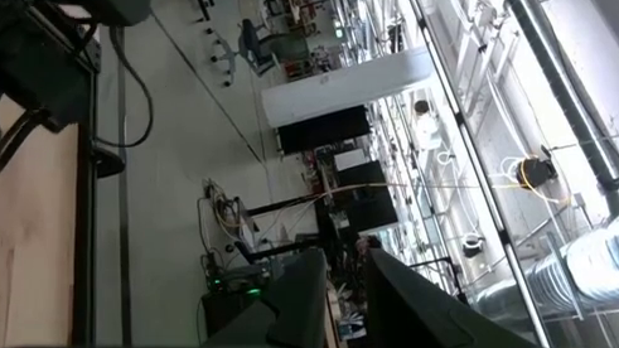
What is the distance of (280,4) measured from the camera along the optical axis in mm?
5479

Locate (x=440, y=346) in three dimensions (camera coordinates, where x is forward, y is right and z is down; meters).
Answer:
(0.060, 0.019, 0.026)

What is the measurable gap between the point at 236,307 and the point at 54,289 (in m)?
2.601

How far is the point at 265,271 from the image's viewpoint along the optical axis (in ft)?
10.498

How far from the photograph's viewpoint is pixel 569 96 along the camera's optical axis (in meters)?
3.165

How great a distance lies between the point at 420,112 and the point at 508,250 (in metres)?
2.380

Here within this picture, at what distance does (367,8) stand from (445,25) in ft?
3.829

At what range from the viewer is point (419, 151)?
565.8cm

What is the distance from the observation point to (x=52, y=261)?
1.673ft

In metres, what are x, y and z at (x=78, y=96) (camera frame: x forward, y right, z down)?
(0.290, -0.164, -0.055)

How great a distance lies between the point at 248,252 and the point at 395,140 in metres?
2.967

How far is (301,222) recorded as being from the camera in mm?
4684

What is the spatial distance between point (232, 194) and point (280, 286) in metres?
4.329

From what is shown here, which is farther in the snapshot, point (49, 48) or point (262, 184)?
point (262, 184)

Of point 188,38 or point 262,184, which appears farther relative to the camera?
point 262,184

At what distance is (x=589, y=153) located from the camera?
117.72 inches

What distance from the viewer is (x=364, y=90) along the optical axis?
5.352 metres

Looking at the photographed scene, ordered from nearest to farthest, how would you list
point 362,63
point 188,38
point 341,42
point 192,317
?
1. point 192,317
2. point 188,38
3. point 362,63
4. point 341,42

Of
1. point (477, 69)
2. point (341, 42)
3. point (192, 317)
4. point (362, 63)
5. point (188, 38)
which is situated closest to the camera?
point (192, 317)

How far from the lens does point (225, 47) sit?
5.135 meters

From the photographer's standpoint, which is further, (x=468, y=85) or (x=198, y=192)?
(x=468, y=85)

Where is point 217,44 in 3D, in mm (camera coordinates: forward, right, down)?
(5152, -1144, -1599)

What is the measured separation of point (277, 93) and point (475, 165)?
8.635 feet
